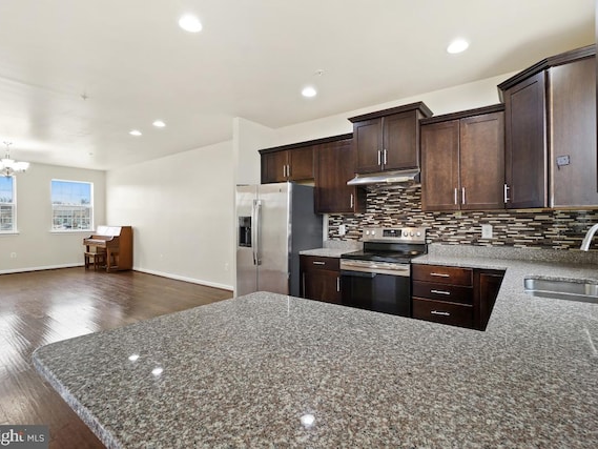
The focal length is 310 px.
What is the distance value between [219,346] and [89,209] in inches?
370

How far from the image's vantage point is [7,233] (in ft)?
23.8

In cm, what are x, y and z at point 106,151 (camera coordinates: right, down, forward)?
(-379, -144, 641)

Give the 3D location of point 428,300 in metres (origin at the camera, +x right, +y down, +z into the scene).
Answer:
(1.11, 0.65, 2.65)

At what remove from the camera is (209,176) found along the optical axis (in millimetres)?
5779

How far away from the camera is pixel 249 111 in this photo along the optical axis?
3962mm

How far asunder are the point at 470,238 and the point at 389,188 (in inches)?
38.7

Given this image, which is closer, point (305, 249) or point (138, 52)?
point (138, 52)

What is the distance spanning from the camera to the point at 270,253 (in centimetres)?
361

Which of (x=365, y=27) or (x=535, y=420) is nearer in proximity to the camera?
(x=535, y=420)

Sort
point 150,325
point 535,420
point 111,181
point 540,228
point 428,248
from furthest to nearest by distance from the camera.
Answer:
point 111,181, point 428,248, point 540,228, point 150,325, point 535,420

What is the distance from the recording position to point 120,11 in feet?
7.03

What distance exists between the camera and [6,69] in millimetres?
3019

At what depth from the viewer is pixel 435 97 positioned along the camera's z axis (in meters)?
3.27

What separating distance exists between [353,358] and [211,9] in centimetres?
231

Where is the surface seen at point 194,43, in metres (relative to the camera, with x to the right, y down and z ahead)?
(-0.81, -1.41, 2.50)

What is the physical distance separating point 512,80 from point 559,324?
7.24 ft

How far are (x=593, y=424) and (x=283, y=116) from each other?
404 centimetres

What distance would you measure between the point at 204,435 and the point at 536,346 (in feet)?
2.85

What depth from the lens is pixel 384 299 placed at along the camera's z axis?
9.45 feet

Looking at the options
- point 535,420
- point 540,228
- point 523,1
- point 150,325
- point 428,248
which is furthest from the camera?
point 428,248

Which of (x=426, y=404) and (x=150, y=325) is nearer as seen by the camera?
(x=426, y=404)

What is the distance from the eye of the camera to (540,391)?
607 millimetres
